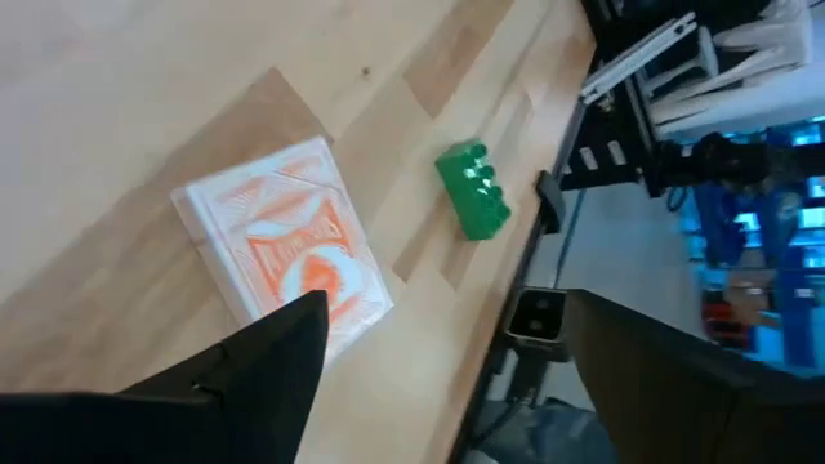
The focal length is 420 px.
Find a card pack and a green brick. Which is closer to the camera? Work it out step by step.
Card pack: pixel (290, 253), depth ≈ 17.5 cm
Green brick: pixel (471, 193), depth ≈ 28.0 cm
Comparison: 17.5 < 28.0
Closer: card pack
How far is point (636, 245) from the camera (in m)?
3.182
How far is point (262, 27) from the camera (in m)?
0.193
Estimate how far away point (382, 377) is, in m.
0.231
